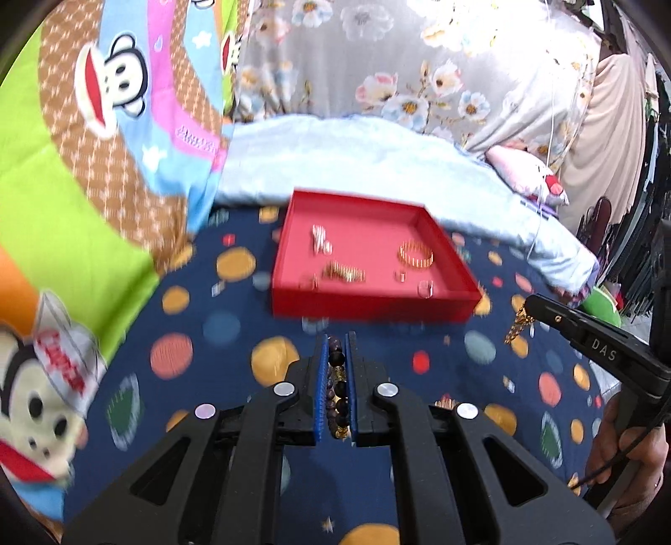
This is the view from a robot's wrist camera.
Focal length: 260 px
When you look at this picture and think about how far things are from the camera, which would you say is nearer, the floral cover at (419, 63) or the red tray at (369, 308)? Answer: the red tray
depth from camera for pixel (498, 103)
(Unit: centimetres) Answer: about 86.4 cm
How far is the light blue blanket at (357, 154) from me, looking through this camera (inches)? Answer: about 27.7 in
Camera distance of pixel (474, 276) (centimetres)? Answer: about 39.0 cm
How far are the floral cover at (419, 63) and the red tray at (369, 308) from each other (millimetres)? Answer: about 1140 mm
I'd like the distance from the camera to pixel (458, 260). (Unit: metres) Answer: about 0.333 m
